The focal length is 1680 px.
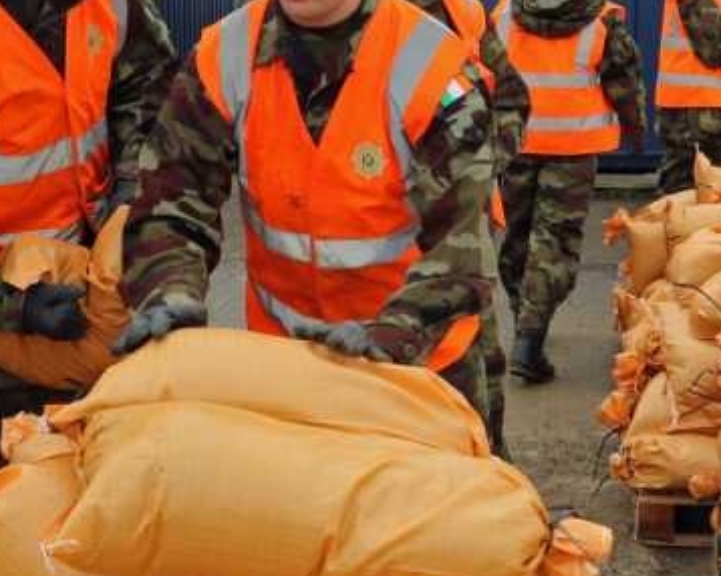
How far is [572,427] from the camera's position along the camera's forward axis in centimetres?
658

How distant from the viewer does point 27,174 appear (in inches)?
129

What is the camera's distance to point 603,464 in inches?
239

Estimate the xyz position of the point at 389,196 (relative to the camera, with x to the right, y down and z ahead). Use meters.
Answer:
(0.05, -0.16, 2.96)

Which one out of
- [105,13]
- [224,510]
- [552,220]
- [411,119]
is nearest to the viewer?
[224,510]

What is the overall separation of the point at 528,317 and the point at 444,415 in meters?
4.80

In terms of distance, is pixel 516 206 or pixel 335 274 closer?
pixel 335 274

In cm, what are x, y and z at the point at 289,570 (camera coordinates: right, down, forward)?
(-10, 40, 239)

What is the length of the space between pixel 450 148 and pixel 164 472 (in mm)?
845

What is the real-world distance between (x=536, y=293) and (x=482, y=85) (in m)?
4.41

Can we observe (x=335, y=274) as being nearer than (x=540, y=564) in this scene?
No

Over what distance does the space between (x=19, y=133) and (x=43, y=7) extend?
26 centimetres

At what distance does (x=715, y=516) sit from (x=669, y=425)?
69 centimetres

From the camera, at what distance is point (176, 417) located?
7.92ft

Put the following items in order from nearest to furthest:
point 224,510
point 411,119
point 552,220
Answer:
point 224,510 < point 411,119 < point 552,220

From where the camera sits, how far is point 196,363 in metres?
2.55

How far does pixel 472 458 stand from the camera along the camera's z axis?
2.55 meters

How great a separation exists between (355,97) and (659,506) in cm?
259

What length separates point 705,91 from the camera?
9823 millimetres

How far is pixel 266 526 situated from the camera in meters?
2.37

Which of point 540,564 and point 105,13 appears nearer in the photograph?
point 540,564

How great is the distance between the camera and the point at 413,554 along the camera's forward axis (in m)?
2.38

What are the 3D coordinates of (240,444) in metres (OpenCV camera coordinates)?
(-0.17, 0.22, 2.40)
